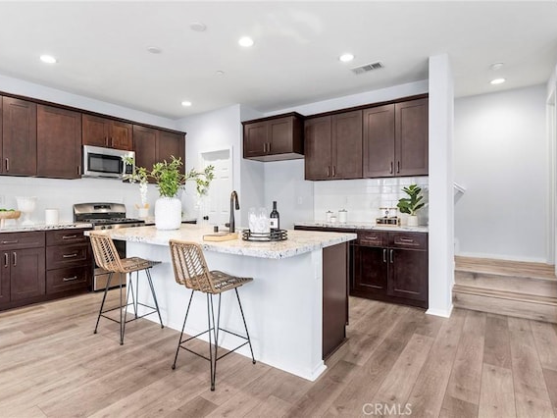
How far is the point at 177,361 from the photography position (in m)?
2.49

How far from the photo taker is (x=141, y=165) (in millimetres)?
5323

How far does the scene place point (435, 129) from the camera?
3.56 meters

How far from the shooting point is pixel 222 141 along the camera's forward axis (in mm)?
5481

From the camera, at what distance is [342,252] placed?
284cm

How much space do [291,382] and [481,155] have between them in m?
4.40

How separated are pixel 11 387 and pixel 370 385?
7.91ft

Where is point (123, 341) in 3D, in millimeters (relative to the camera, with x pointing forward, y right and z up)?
(2791, -1366, -1165)

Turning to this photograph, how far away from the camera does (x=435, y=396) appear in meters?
2.07

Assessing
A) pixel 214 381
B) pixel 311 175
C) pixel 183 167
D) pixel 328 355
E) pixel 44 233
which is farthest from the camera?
pixel 183 167

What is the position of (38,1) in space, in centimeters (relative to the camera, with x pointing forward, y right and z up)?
(248, -189, 163)

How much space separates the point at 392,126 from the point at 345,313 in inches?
98.9

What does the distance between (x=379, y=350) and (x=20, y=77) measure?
5121 mm

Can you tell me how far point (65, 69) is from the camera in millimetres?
3724

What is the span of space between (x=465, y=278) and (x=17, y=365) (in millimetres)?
4597

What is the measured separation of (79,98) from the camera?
467 centimetres

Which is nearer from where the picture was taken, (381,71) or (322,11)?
(322,11)

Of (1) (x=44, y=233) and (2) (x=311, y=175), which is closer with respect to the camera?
(1) (x=44, y=233)

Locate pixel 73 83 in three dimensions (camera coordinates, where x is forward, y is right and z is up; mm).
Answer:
(4197, -2729, 1661)

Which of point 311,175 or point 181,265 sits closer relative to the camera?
point 181,265

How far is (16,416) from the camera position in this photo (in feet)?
5.98

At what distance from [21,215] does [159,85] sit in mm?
2455

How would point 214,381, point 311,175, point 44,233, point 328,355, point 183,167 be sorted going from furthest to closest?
point 183,167
point 311,175
point 44,233
point 328,355
point 214,381
